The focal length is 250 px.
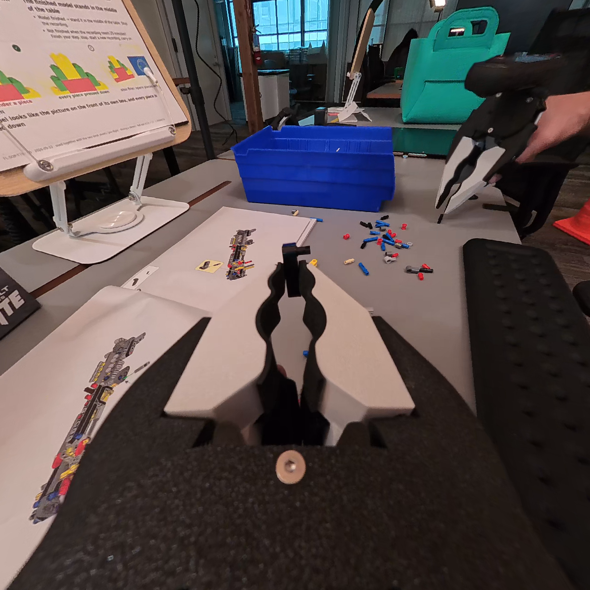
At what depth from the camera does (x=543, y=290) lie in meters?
0.27

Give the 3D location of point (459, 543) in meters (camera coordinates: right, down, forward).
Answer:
(0.027, 0.041, 0.041)

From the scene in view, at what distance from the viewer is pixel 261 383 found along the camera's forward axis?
0.07 m

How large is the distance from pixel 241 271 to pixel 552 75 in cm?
43.9

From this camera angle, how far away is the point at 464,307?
28.5 cm

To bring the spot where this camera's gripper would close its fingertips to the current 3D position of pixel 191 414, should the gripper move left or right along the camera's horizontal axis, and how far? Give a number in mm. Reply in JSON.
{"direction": "left", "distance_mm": 26}

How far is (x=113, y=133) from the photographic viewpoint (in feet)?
1.12

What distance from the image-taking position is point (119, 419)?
0.06 meters

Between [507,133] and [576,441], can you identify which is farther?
[507,133]

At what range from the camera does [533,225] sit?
1.01 metres

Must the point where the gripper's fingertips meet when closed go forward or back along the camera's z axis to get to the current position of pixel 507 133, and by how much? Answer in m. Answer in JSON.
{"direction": "forward", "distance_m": 0.169}

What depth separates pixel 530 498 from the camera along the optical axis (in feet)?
0.48

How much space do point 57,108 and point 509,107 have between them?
56.3 centimetres

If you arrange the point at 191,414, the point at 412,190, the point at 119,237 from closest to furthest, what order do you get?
the point at 191,414, the point at 119,237, the point at 412,190

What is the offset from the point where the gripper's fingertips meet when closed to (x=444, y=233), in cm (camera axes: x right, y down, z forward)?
(24.4, -8.6, 25.0)

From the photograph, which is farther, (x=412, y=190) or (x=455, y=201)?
(x=412, y=190)

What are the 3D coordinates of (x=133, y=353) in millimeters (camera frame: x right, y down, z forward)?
(-155, 56, 237)

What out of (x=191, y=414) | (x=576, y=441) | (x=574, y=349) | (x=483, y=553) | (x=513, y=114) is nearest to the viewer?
(x=483, y=553)

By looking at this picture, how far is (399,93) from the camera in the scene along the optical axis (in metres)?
2.14

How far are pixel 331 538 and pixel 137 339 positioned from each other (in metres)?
0.27

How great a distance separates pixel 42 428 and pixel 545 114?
2.129 ft

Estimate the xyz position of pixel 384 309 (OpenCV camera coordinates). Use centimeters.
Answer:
(10.3, 1.7, 28.5)

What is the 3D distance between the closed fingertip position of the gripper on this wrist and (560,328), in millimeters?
266

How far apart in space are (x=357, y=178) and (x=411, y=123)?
949 mm

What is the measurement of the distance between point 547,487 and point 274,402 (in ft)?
0.58

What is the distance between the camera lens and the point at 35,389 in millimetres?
222

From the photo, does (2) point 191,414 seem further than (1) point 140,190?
No
